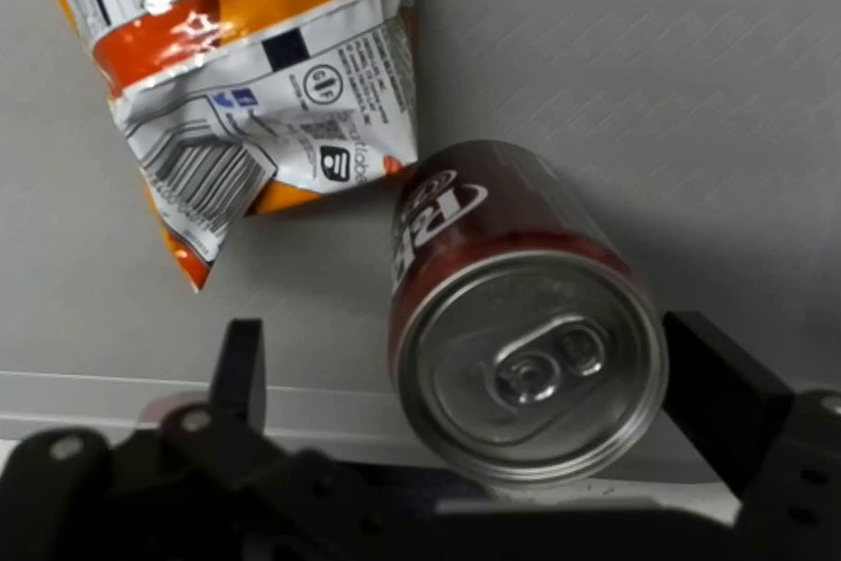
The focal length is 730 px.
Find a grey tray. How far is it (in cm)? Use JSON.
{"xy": [703, 47], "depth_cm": 22.0}
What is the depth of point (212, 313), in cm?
26.8
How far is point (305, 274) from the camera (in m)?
0.259
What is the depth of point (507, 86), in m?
0.230
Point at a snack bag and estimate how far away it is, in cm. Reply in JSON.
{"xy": [239, 5], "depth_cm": 16.9}
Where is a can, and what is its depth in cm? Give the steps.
Pixel: (529, 356)
Edges: (401, 401), (609, 243)
Span in the image = sqrt((609 - 401)^2 + (401 - 243)^2) = 261 px
Real span: about 5.3 cm
Depth = focal length * real span / span in the image = 730 * 5.3 / 261 = 14.8 cm
